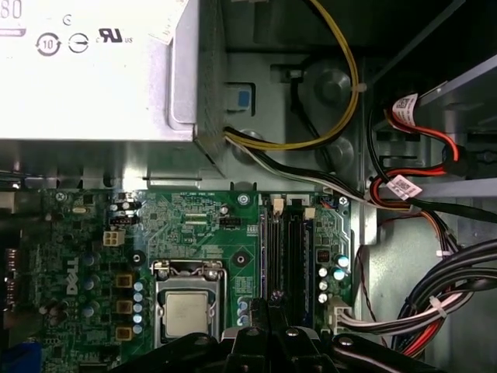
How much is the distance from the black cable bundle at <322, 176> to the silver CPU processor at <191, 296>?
5 inches.
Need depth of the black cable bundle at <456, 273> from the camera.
7 inches.
